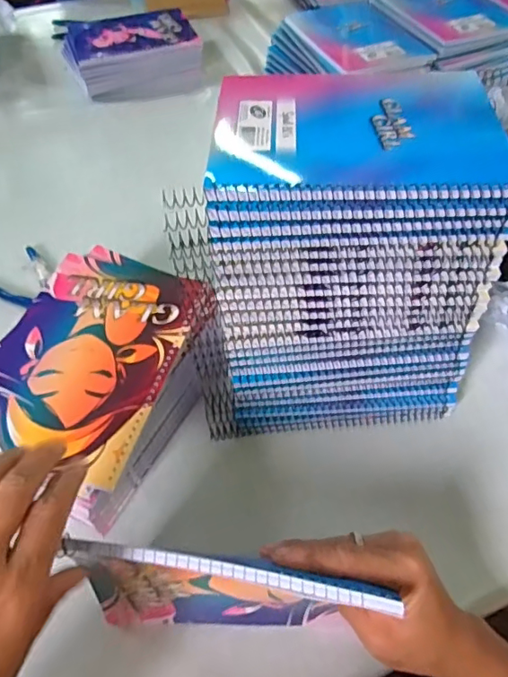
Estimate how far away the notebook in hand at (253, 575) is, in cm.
33.2
